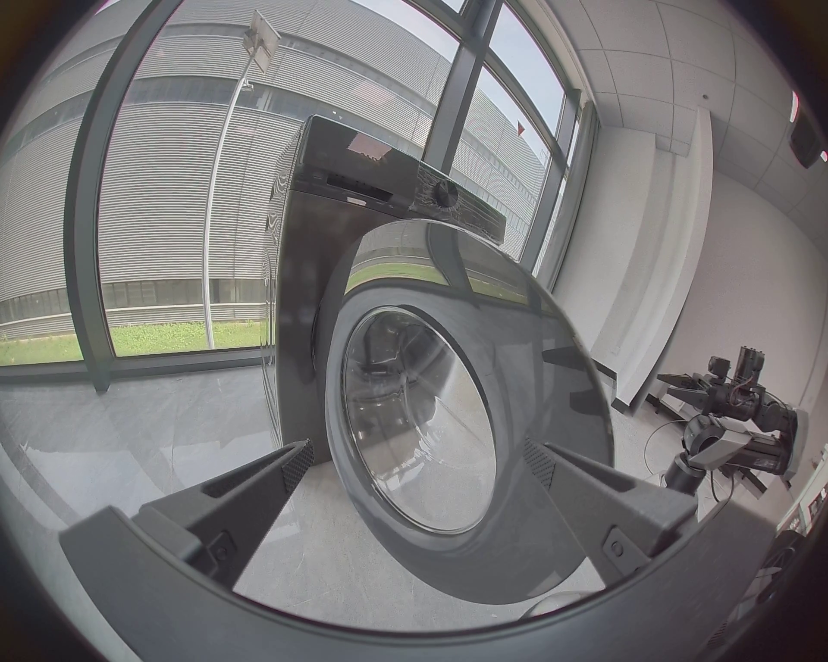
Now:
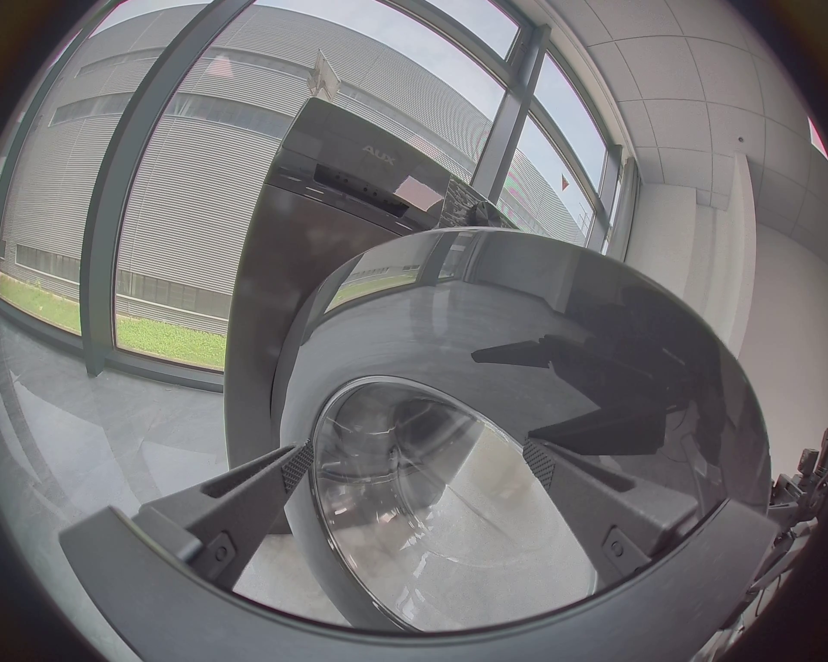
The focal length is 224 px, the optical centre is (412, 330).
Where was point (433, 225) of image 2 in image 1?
[410, 204]
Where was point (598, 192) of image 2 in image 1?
[555, 136]
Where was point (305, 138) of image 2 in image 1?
[314, 152]
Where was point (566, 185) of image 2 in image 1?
[522, 130]
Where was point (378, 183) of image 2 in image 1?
[369, 179]
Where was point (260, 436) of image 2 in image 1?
[302, 375]
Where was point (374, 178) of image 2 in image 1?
[365, 175]
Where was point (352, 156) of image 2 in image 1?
[349, 162]
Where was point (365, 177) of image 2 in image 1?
[360, 177]
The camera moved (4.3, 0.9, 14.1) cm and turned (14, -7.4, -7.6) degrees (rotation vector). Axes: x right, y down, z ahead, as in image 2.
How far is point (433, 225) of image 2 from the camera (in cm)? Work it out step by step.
Match in image 1: (410, 204)
Lens distortion: too large to triangulate
Estimated depth ≈ 28.4 cm
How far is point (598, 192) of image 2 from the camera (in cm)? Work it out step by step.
Match in image 1: (555, 136)
Lens distortion: too large to triangulate
Estimated depth ≈ 150.5 cm
